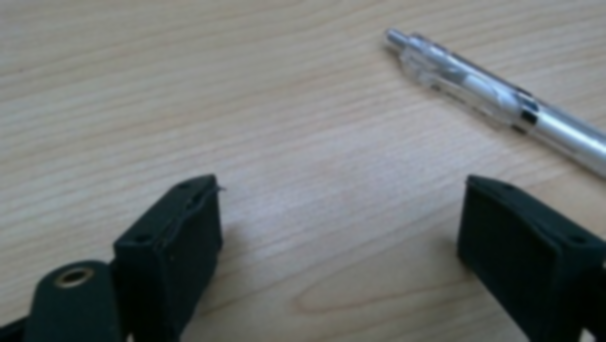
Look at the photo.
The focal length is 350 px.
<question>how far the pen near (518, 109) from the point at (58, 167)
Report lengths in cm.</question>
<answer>My estimate is 16 centimetres.</answer>
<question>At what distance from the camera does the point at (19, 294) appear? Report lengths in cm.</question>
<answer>Somewhere near 10 centimetres.</answer>
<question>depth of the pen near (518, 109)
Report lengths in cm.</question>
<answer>Looks like 12 centimetres.</answer>
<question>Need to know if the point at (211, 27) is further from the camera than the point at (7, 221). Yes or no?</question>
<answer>Yes.</answer>
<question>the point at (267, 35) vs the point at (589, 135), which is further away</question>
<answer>My answer is the point at (267, 35).</answer>
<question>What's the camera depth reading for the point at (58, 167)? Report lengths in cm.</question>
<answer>12 centimetres from the camera.</answer>
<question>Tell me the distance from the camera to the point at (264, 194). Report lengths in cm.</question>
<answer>Estimated at 11 centimetres.</answer>
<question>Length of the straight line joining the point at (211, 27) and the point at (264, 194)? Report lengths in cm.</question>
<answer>My estimate is 9 centimetres.</answer>
